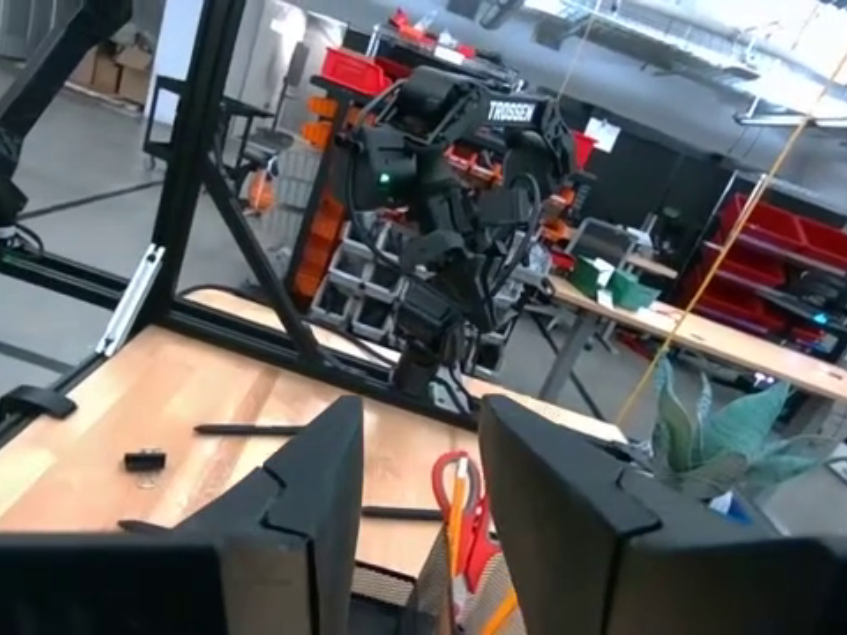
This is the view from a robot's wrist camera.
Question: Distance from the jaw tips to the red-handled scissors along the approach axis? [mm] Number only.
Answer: 227

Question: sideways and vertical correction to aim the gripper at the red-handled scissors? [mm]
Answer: right: 70 and down: 239

